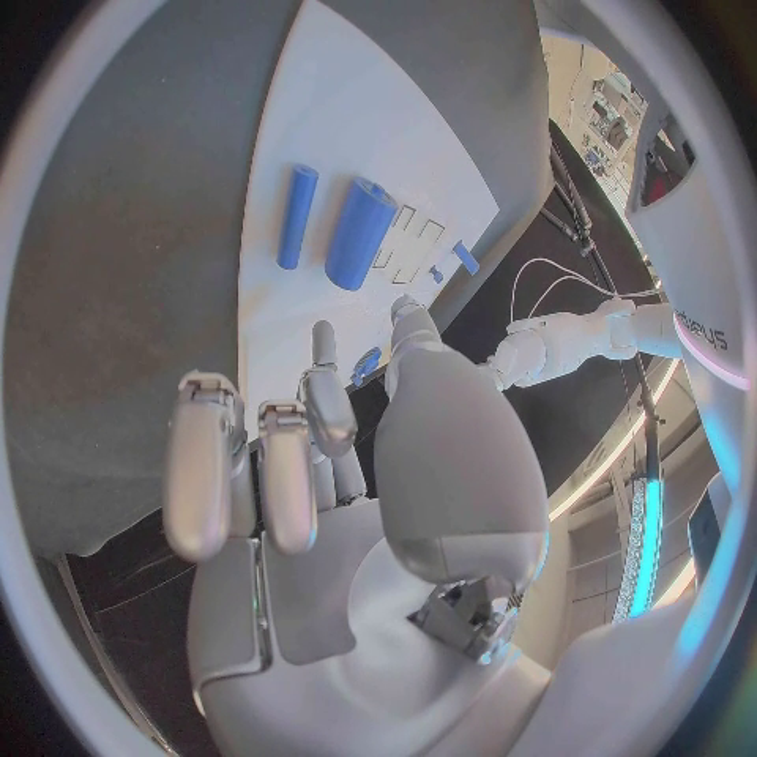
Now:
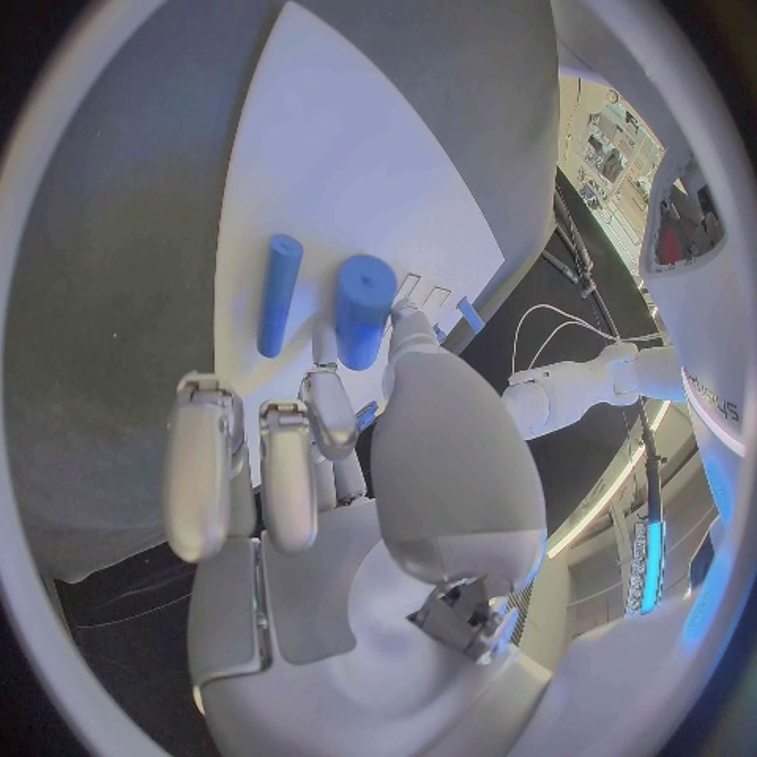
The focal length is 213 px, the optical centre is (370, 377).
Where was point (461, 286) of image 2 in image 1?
[455, 228]
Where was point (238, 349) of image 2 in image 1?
[260, 266]
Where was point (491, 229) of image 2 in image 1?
[482, 175]
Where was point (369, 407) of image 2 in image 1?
[373, 353]
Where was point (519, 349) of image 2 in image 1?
[517, 298]
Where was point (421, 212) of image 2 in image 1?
[414, 153]
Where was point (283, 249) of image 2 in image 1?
[303, 172]
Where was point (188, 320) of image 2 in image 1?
[220, 236]
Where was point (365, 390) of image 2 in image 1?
[368, 329]
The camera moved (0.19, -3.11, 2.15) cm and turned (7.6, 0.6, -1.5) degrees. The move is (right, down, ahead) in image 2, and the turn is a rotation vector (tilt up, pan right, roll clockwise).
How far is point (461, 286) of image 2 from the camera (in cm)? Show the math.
Same point in image 1: (455, 228)
Lens distortion: too large to triangulate
Estimated depth: about 24.7 cm
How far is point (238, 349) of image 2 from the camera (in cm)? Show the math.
Same point in image 1: (260, 266)
Lens distortion: too large to triangulate
Estimated depth: about 10.5 cm
